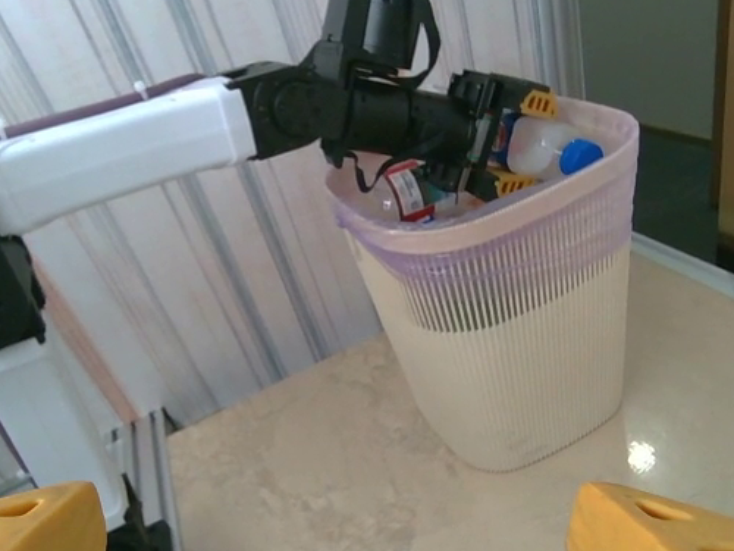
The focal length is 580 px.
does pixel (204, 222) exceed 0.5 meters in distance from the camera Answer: yes
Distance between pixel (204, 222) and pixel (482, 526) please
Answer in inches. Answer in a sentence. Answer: The distance of pixel (204, 222) from pixel (482, 526) is about 19.5 inches.
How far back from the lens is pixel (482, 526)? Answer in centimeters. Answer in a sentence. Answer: In camera coordinates, pixel (482, 526) has a depth of 54.6 centimeters.
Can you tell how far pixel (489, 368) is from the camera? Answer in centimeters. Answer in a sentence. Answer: From the lens, pixel (489, 368) is about 50.5 centimeters away.
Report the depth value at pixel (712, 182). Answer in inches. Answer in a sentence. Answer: The camera is separated from pixel (712, 182) by 93.5 inches.
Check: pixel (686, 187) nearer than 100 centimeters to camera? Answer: no
